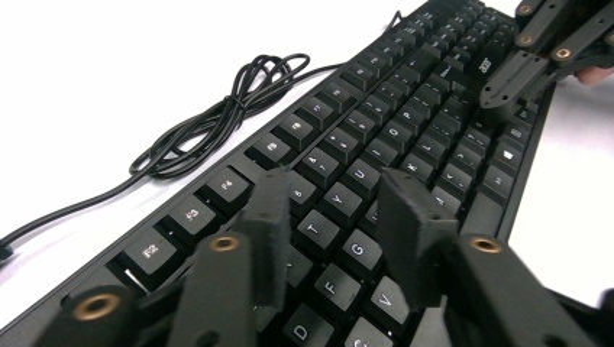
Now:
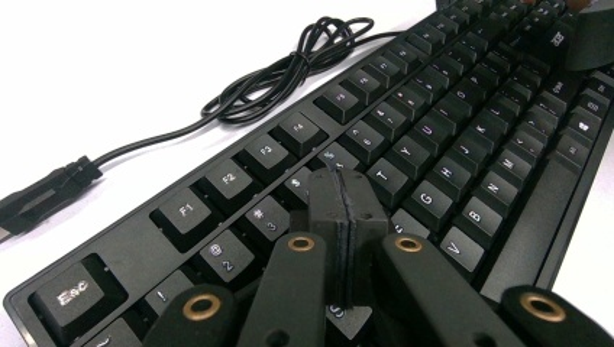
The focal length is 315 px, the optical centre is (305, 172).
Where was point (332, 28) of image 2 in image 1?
[270, 65]
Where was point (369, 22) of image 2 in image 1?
[306, 58]
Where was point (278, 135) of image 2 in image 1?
[206, 194]
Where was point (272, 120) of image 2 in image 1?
[202, 177]
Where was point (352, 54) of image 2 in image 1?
[290, 91]
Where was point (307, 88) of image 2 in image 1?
[244, 132]
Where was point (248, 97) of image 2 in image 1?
[181, 148]
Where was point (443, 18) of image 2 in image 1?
[377, 51]
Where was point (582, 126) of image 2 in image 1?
[507, 155]
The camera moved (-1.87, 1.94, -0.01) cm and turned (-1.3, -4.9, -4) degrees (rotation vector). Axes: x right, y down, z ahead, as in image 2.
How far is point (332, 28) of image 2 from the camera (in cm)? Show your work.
Same point in image 1: (270, 65)
Lens distortion: small
Corrected for the turn = (270, 65) rotated by (1.3, 4.9, 4) degrees = (305, 56)
Disparity in y = 56 - 28 = 28 px
Pixels from centre = 56 - 172 = -116 px
Depth = (focal length · move down - pixels from centre · move ahead) / disparity = (315 · 1.94 - (-116) · (-0.01)) / 28 = (611.1 - 1.16) / 28 = 609.94 / 28 = 21.8 cm
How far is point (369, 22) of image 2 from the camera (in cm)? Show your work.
Same point in image 1: (306, 58)
Lens distortion: small
Corrected for the turn = (306, 58) rotated by (1.3, 4.9, 4) degrees = (341, 51)
Disparity in y = 51 - 22 = 29 px
Pixels from centre = 51 - 172 = -121 px
Depth = (focal length · move down - pixels from centre · move ahead) / disparity = (315 · 1.94 - (-121) · (-0.01)) / 29 = (611.1 - 1.21) / 29 = 609.89 / 29 = 21.0 cm
